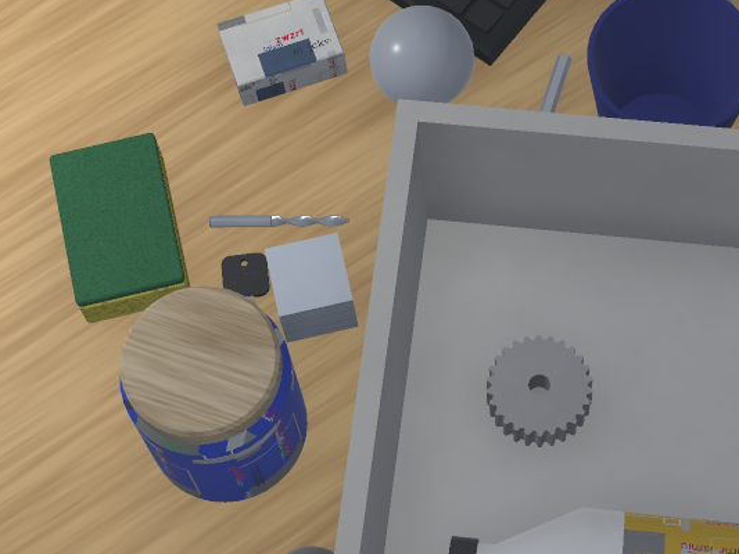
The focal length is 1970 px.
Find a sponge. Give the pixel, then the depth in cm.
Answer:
[118, 226], 103.5 cm

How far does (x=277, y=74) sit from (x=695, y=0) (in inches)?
9.06

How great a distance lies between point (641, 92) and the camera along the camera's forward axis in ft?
3.511

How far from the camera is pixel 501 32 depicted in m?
1.083

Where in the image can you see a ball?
(422, 56)

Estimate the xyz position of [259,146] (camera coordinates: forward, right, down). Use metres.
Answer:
(1.082, -0.060, -0.072)

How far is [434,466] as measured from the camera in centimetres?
100.4

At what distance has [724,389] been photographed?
100.8 centimetres

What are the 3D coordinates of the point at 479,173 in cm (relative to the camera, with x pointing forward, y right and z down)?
(99.4, 5.5, -5.2)

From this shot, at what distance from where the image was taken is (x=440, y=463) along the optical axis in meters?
1.004

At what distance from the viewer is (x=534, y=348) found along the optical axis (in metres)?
1.003

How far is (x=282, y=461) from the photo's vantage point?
3.227ft

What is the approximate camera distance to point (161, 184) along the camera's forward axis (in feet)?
3.421

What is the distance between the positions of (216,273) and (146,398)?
151mm

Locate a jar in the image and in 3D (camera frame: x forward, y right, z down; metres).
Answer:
(214, 394), at (0.916, -0.072, 0.054)
